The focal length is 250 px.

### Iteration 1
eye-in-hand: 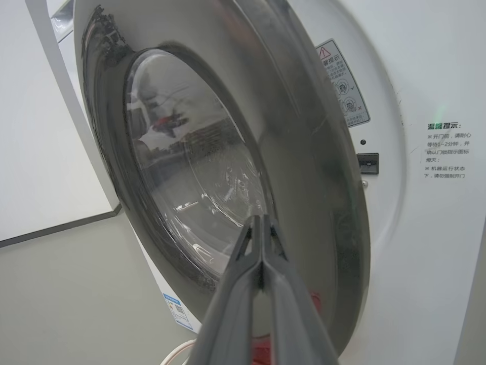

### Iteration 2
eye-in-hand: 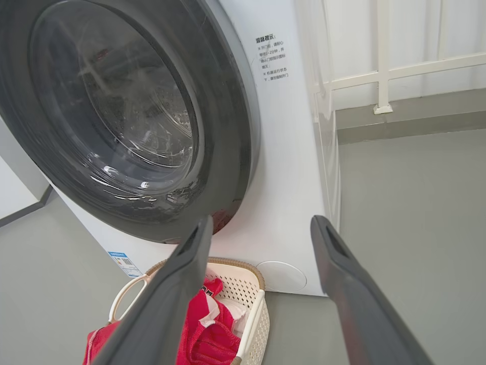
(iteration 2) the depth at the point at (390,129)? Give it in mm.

1059 mm

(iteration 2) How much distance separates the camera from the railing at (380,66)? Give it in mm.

1092 mm

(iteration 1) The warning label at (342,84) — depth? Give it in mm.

245 mm

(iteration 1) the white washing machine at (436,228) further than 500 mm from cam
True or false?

false

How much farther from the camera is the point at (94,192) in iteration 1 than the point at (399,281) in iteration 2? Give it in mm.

1380 mm

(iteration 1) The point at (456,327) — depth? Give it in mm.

242 mm

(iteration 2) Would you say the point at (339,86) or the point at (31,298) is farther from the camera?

the point at (339,86)

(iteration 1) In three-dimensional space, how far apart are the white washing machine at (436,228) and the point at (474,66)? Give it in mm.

138 mm

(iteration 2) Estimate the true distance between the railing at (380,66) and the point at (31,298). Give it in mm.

1657 mm

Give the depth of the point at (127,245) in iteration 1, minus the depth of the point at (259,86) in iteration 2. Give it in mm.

1023 mm

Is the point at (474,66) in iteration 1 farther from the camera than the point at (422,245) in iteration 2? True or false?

false

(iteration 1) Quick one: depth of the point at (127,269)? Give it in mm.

1098 mm

